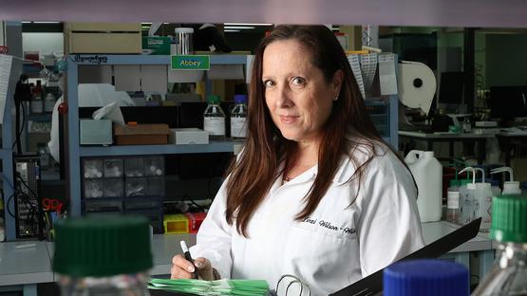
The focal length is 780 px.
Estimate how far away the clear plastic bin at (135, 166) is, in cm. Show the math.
Edge pixels: (134, 156), (134, 177)
True span ≈ 9.6 cm
Span in pixels = 177 − 156 = 21 px
Depth = focal length × true span / span in pixels = 780 × 9.6 / 21 = 356.6 cm
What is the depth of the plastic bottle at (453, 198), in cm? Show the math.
Edge pixels: (453, 179), (453, 222)
True span ≈ 21.2 cm
Span in pixels = 222 − 179 = 43 px
Depth = focal length × true span / span in pixels = 780 × 21.2 / 43 = 384.6 cm
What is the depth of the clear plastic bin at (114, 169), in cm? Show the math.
Edge pixels: (103, 168), (123, 168)
True span ≈ 9.2 cm
Span in pixels = 123 − 103 = 20 px
Depth = focal length × true span / span in pixels = 780 × 9.2 / 20 = 358.8 cm
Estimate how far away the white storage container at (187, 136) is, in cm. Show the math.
Edge pixels: (170, 136), (209, 136)
True span ≈ 18.1 cm
Span in pixels = 209 − 170 = 39 px
Depth = focal length × true span / span in pixels = 780 × 18.1 / 39 = 362.0 cm
